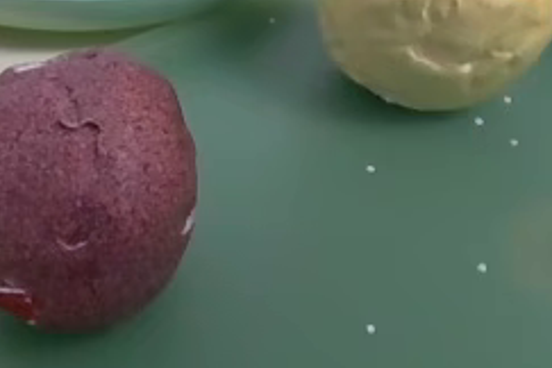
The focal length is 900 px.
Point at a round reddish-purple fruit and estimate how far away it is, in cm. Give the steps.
Pixel: (73, 157)
Opposite edges: (42, 63), (107, 325)
Apparent size = sqrt((107 - 42)^2 + (325 - 63)^2) = 270 px
Real size ≈ 5.8 cm
Distance = focal length * real size / apparent size = 900 * 5.8 / 270 = 19.3 cm
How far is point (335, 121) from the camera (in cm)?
27.1
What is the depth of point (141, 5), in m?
0.288
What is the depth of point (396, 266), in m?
0.227
